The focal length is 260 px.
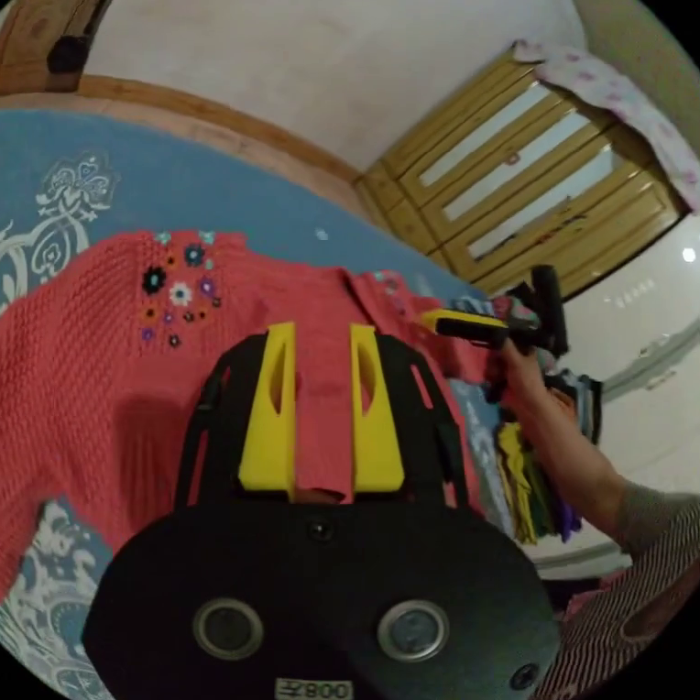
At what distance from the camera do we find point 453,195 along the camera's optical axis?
175.1cm

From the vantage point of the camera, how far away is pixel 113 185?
18.2 cm

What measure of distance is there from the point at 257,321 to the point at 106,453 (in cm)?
20.0

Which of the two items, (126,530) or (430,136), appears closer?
(126,530)

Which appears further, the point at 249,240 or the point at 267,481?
the point at 249,240

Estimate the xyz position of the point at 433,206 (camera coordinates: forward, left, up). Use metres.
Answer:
(1.872, -0.716, 1.160)

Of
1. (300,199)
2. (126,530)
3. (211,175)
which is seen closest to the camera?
(126,530)

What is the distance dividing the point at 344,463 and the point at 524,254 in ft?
5.901

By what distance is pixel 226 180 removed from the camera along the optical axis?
0.315m

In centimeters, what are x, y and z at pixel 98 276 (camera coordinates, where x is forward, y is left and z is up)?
(13.7, 19.9, 5.7)

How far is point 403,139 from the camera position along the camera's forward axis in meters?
1.996

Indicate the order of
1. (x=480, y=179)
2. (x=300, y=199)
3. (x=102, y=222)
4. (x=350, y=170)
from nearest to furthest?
(x=102, y=222) < (x=300, y=199) < (x=480, y=179) < (x=350, y=170)

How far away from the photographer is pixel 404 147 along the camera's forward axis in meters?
1.995

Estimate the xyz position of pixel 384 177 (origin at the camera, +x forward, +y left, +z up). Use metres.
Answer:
(2.178, -0.375, 1.676)

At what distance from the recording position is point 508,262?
150.6cm

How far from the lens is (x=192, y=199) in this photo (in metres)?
0.264

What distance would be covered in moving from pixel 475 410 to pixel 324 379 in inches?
21.21

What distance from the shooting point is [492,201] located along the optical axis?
61.07 inches

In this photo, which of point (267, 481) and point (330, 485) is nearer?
point (267, 481)

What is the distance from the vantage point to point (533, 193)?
133.8 centimetres

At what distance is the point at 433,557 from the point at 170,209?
374 millimetres

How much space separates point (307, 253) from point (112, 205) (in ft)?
0.949
